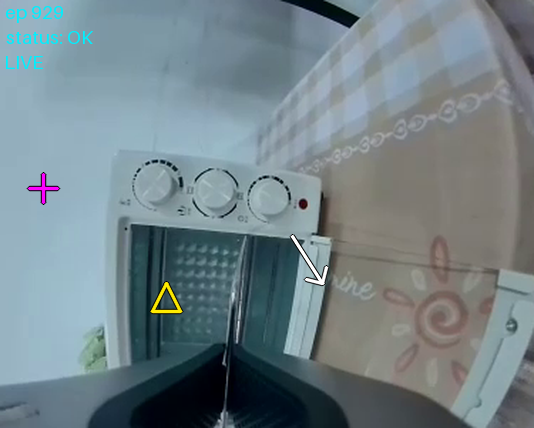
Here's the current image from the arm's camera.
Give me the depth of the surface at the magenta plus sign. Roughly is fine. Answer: The surface at the magenta plus sign sits about 43 centimetres away.
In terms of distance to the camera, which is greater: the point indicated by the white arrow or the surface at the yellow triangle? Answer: The surface at the yellow triangle lies farther out.
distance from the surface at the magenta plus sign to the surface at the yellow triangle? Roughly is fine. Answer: Looks like 51 centimetres.
